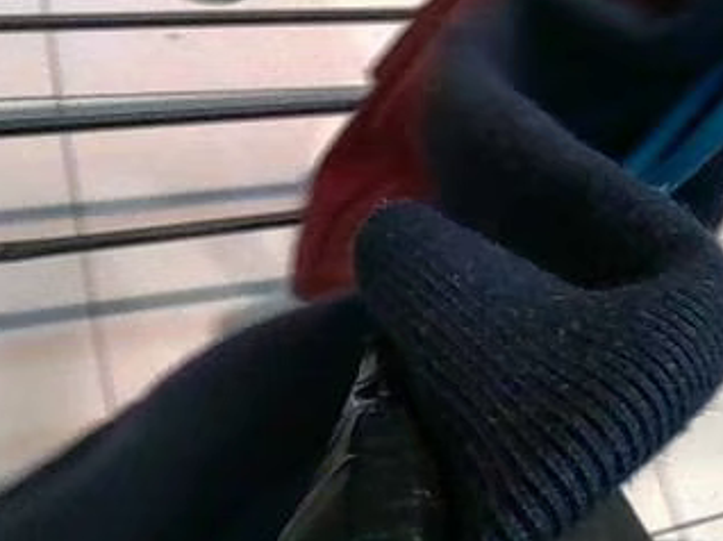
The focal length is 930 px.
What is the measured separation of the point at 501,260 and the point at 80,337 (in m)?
0.704

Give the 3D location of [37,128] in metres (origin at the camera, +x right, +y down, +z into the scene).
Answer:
(-0.264, -0.115, 0.739)

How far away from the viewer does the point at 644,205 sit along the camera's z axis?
87 millimetres

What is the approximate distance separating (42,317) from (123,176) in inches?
6.17

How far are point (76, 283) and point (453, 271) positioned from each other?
28.48 inches

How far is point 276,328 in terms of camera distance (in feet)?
0.396

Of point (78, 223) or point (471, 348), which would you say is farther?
point (78, 223)

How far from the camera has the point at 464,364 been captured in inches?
2.89

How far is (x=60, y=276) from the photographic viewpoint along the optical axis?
75.9 centimetres

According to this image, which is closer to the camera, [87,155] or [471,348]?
[471,348]

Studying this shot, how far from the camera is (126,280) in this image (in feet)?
2.554

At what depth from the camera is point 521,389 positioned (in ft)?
0.226

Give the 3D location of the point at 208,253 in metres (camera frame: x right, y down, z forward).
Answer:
(-0.138, -0.015, 0.818)

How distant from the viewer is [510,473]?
6.6 centimetres

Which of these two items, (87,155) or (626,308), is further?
(87,155)

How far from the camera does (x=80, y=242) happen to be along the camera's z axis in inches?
27.98

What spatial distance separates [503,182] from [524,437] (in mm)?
42

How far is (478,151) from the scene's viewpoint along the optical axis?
107 millimetres

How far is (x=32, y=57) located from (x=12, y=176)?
12.6cm

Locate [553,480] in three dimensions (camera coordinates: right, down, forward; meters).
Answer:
(0.013, 0.015, 0.065)

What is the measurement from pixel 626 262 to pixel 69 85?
83.1 cm
